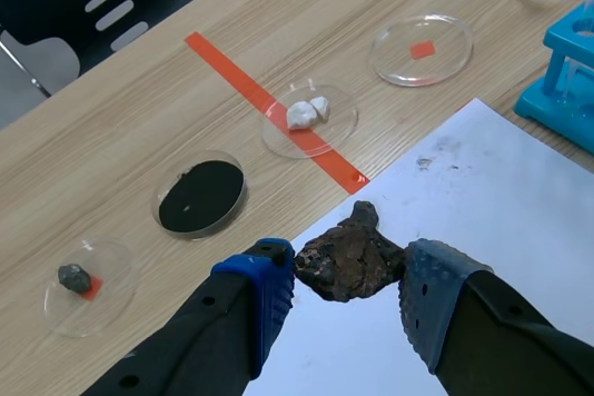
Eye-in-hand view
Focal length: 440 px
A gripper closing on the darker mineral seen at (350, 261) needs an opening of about 1.2in.
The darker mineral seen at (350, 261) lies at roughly 5.7in from the camera.
